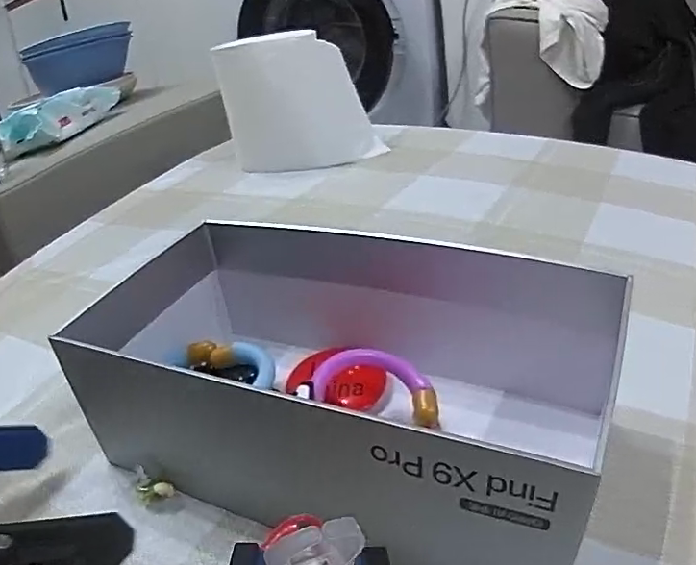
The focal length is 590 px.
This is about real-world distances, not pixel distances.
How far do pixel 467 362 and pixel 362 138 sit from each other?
1.120 feet

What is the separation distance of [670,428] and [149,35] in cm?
195.0

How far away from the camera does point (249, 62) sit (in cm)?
48.1

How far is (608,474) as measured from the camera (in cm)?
19.3

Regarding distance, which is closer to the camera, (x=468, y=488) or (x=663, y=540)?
(x=468, y=488)

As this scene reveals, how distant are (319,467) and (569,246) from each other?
25.4 centimetres

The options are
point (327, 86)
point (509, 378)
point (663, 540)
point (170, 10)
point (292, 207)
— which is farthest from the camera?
point (170, 10)

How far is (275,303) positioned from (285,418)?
12.3 centimetres

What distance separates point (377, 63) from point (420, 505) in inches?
53.59

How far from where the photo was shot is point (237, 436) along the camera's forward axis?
0.165 metres

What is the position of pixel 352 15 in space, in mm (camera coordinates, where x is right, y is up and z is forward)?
(18, 666, 1365)

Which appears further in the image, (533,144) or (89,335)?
(533,144)

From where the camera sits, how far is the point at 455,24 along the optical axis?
4.349 feet

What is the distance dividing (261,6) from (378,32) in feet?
1.120

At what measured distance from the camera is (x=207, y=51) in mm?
1694

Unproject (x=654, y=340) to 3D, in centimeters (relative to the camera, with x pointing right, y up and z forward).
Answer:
(14.9, -2.2, 26.0)

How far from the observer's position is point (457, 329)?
22.9 centimetres

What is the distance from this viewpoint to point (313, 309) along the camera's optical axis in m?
0.261

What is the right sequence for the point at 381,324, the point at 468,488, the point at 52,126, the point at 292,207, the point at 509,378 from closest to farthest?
the point at 468,488 → the point at 509,378 → the point at 381,324 → the point at 292,207 → the point at 52,126

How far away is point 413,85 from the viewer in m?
1.427

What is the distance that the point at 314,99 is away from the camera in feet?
1.650

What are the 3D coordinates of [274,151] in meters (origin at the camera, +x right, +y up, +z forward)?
(-0.063, 0.117, 0.513)

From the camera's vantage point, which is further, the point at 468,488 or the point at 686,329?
the point at 686,329
